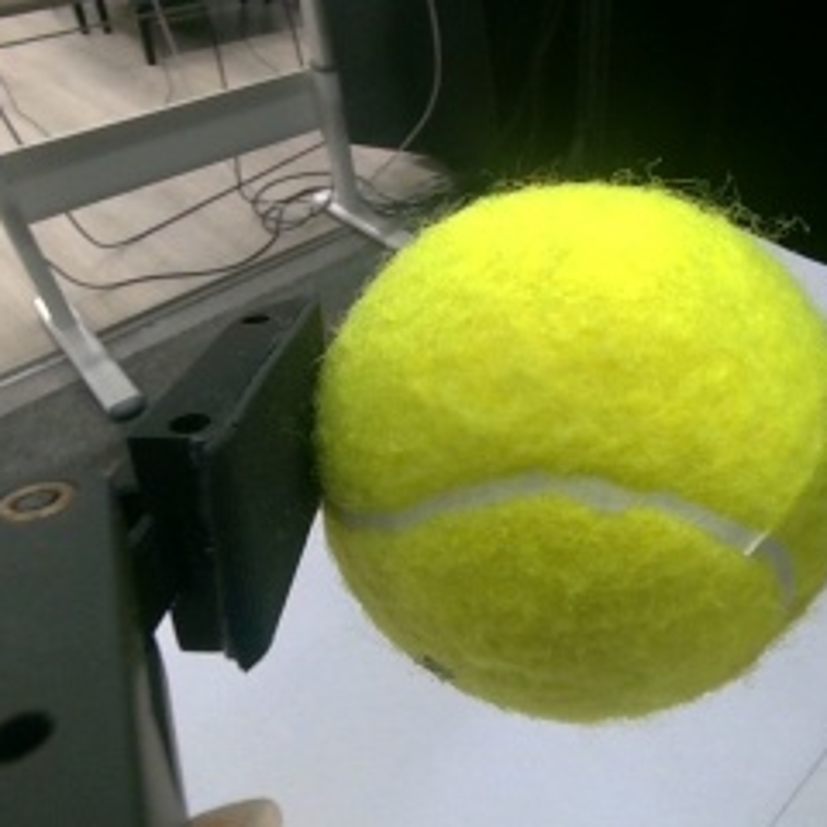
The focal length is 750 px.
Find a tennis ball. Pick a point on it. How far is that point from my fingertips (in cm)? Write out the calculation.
Where the fingertips would meet: at (559, 380), depth: about 10.8 cm
Tennis ball: at (584, 435), depth: about 8.1 cm
Forward = object depth - fingertip depth = 8.1 - 10.8 = -2.7 cm
Right of the fingertips: about 0.2 cm
Down from the fingertips: about 0.7 cm
Total distance = sqrt(forward^2 + right^2 + down^2) = sqrt((-2.7)^2 + 0.2^2 + 0.7^2) = 2.8 cm
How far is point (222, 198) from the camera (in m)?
2.22
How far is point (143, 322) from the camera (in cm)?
173.6
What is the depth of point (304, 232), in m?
2.06
